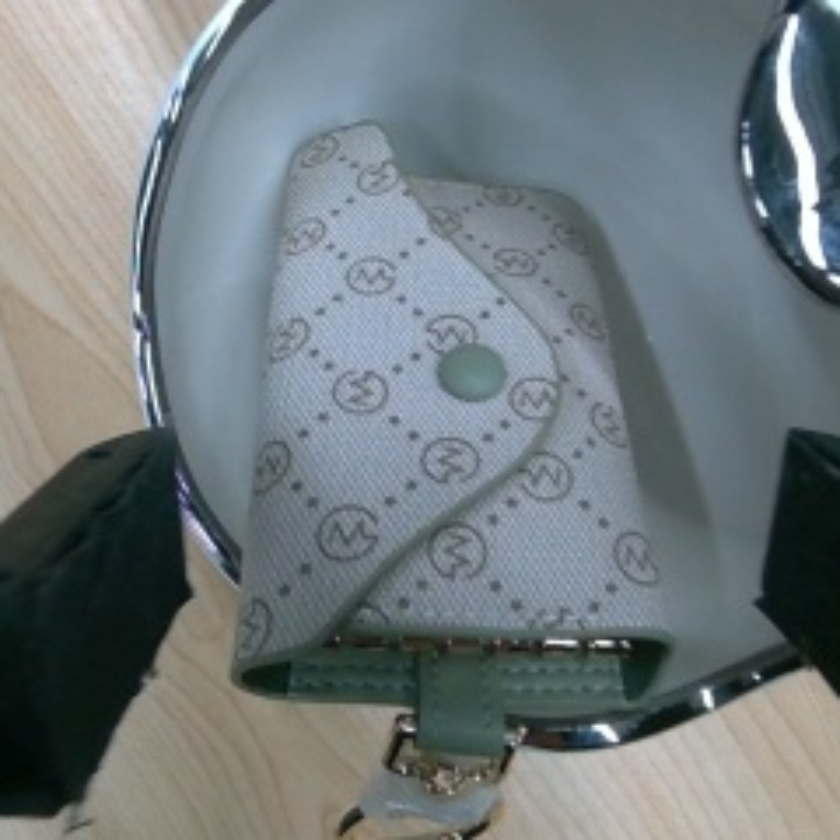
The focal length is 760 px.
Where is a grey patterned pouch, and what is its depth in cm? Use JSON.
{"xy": [453, 582], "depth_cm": 10.5}
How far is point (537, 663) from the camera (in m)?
0.113
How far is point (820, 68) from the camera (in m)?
0.089
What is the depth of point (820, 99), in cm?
8.9
